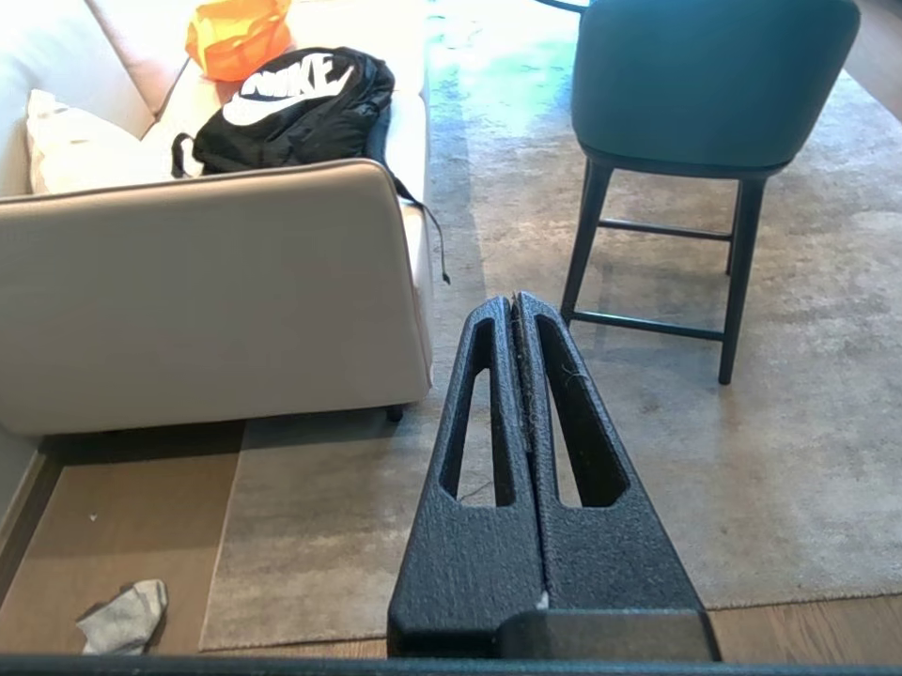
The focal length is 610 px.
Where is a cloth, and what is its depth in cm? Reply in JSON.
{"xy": [123, 615], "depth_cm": 103.8}
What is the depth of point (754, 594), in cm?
103.5
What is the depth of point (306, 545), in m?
1.150
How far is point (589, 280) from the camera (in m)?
1.567
